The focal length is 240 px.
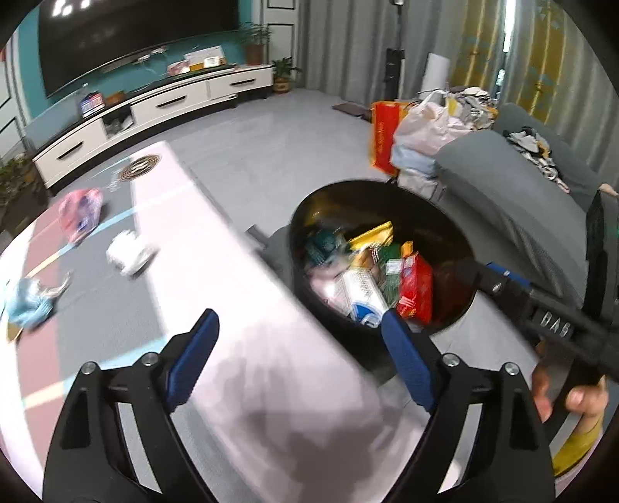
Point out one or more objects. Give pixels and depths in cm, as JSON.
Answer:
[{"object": "black round bin", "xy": [456, 232], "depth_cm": 27.0}, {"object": "TV cabinet", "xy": [155, 108], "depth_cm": 120.3}, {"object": "table", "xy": [232, 309], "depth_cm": 19.2}, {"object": "teal wrapper", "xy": [323, 246], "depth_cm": 31.5}, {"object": "red box", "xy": [416, 288], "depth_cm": 29.0}, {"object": "white crumpled tissue", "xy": [129, 255], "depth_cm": 19.4}]

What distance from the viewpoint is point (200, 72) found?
1277mm

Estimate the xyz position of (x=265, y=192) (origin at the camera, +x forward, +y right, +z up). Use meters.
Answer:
(0.996, -0.190, 0.254)

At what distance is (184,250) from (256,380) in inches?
5.98

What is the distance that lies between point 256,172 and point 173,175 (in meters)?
0.815

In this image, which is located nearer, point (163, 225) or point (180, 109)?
point (163, 225)

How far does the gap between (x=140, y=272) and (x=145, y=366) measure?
7.55 inches

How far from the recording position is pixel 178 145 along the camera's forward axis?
1.260 meters

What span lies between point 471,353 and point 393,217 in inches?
19.79

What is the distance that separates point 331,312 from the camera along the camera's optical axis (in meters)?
0.188

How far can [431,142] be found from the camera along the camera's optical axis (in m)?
0.721

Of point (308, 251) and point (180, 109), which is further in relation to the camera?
point (180, 109)

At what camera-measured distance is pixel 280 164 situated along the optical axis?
1.138 m

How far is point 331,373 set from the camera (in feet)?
0.543

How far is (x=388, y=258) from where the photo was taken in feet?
1.019

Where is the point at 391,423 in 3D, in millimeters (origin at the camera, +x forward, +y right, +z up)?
(140, 64, -131)

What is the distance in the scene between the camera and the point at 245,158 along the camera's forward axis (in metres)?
1.169

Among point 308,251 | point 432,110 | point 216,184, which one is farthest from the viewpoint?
point 216,184
